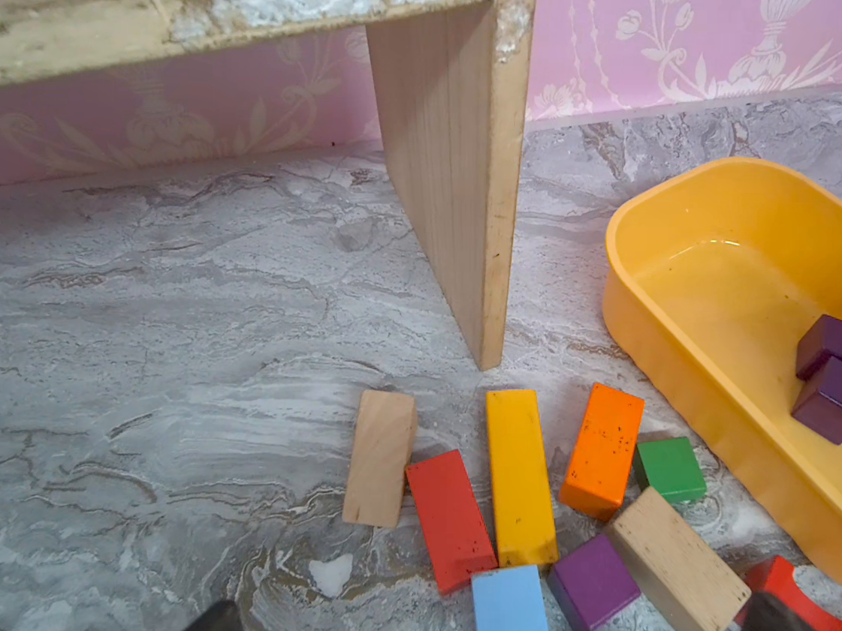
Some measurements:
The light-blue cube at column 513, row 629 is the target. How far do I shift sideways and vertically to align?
0.7 centimeters to the right / 11.4 centimeters down
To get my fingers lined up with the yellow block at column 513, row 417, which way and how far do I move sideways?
1.0 centimeters to the right
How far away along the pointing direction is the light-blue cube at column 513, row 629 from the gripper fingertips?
approx. 7.6 centimeters
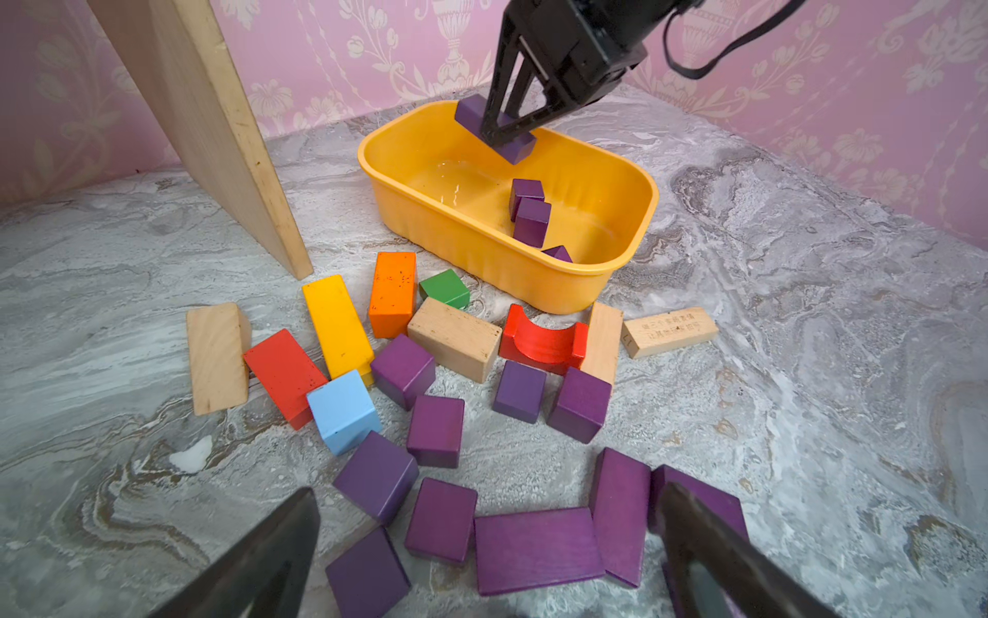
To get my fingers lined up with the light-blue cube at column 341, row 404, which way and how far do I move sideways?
8.5 centimeters to the left
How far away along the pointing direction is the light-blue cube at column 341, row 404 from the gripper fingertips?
approx. 9.0 centimeters
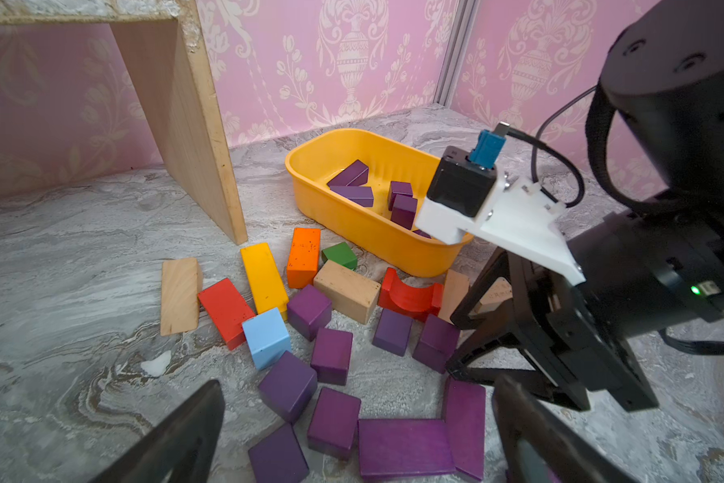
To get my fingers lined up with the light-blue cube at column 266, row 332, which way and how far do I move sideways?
7.4 centimeters to the left
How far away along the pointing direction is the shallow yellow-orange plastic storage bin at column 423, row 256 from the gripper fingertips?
approx. 17.2 centimeters
